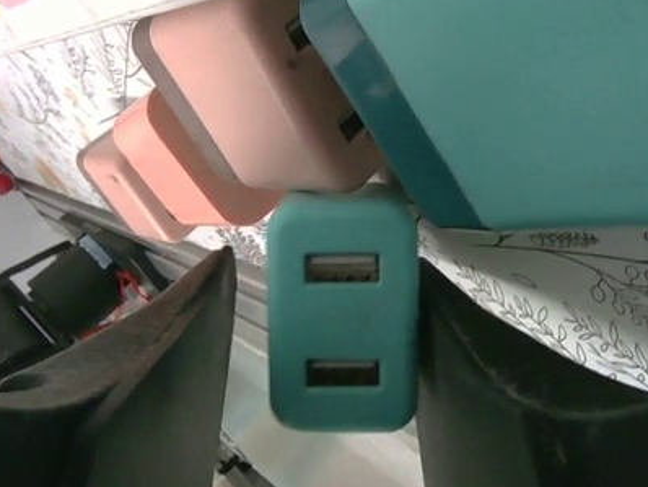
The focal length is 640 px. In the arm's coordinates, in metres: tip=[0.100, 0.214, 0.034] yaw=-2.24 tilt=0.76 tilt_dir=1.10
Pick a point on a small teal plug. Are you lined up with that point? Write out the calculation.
Small teal plug: at (342, 311)
Spot straight below the gripper: (318, 268)
Offset right in the picture ≈ 0.019 m
Offset up in the picture ≈ 0.031 m (measured parallel to the ground, though from here the point appears below the landing spot)
Picture right, in the arm's axes = (cos(yaw), sin(yaw)) = (cos(-2.24), sin(-2.24)) = (-0.620, -0.784)
Picture up, in the arm's axes = (-sin(yaw), cos(yaw)) = (0.784, -0.620)
Move = offset right · picture right + offset up · picture up = 0.019 · (-0.620, -0.784) + 0.031 · (0.784, -0.620) = (0.013, -0.034) m
Goal = tip + move = (0.100, 0.214) + (0.013, -0.034) = (0.113, 0.180) m
Length of the move = √(0.013² + (-0.034)²) = 0.036 m
Lined up (within 0.02 m)? 0.036 ≥ 0.02, so no
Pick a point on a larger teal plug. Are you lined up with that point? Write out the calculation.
Larger teal plug: at (567, 12)
Spot straight below the gripper: (318, 268)
Offset right in the picture ≈ 0.031 m
Offset up in the picture ≈ 0.097 m
Picture right, in the arm's axes = (cos(yaw), sin(yaw)) = (cos(-2.24), sin(-2.24)) = (-0.620, -0.784)
Picture up, in the arm's axes = (-sin(yaw), cos(yaw)) = (0.784, -0.620)
Move = offset right · picture right + offset up · picture up = 0.031 · (-0.620, -0.784) + 0.097 · (0.784, -0.620) = (0.057, -0.084) m
Goal = tip + move = (0.100, 0.214) + (0.057, -0.084) = (0.157, 0.130) m
Length of the move = √(0.057² + (-0.084)²) = 0.102 m
Lined up (within 0.02 m)? 0.102 ≥ 0.02, so no
